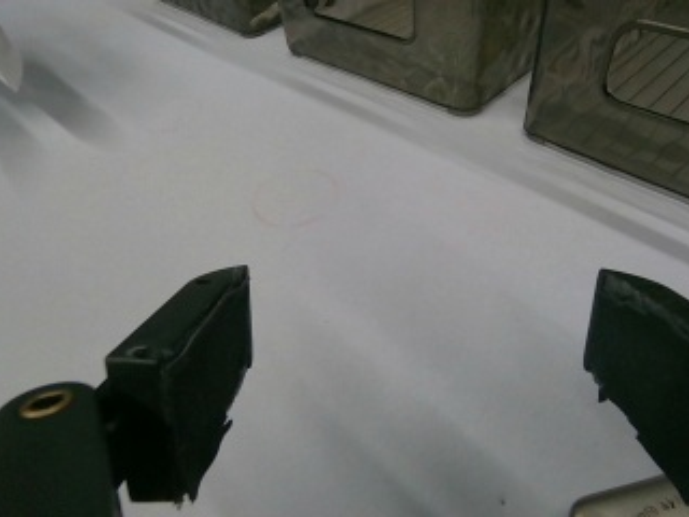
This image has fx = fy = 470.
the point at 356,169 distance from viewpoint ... 222mm.
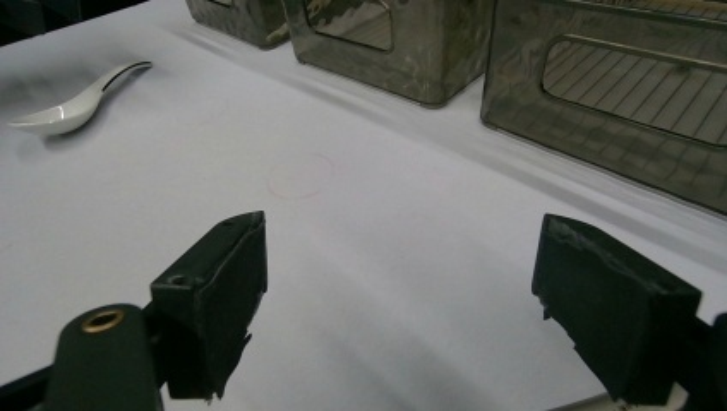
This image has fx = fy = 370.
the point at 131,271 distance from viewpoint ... 183mm.
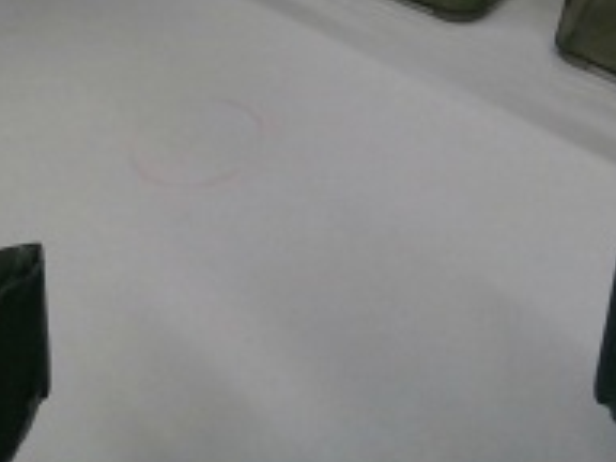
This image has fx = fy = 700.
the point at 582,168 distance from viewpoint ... 188mm.
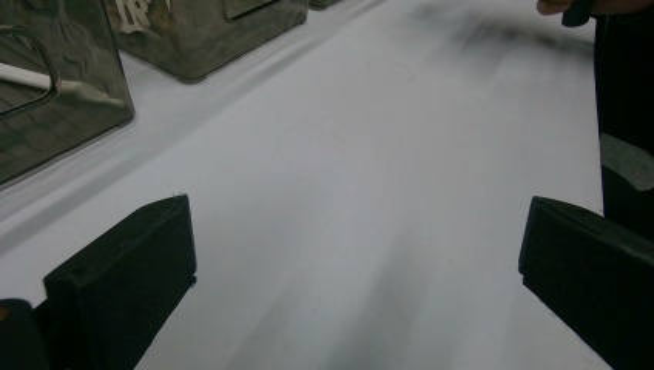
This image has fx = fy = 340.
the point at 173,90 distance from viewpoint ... 219mm.
